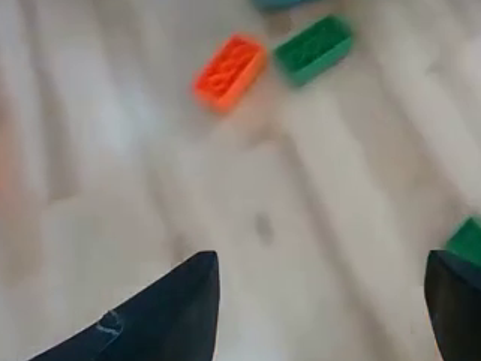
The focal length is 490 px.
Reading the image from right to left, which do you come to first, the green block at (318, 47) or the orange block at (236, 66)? the green block
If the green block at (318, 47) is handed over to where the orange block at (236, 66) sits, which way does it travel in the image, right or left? left
